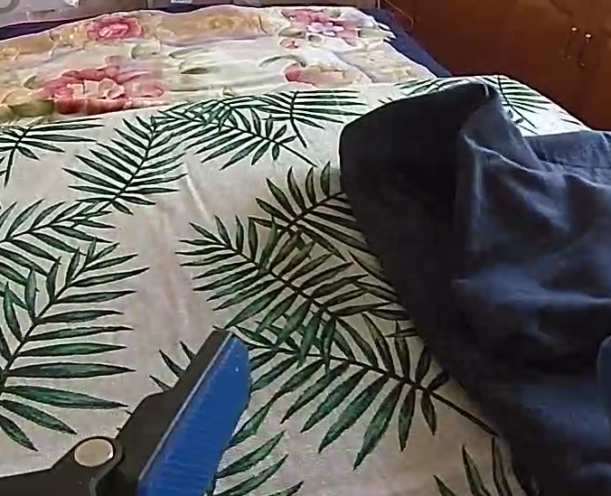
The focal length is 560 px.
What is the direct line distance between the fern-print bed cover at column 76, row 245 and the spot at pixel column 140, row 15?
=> 121.2 cm.
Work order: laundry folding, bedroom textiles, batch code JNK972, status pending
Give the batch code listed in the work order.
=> JNK972
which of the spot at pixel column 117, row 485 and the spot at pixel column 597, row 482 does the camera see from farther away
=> The spot at pixel column 597, row 482.
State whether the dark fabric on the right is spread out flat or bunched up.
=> bunched up
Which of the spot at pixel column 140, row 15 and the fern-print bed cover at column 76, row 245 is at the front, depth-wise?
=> The fern-print bed cover at column 76, row 245.
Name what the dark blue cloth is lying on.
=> the leaf-print bed cover
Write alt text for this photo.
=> A gripper with a blue pad reaches over a bed with patterned covers and a crumpled dark cloth.
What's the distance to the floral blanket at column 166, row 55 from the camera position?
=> 115.5 cm.
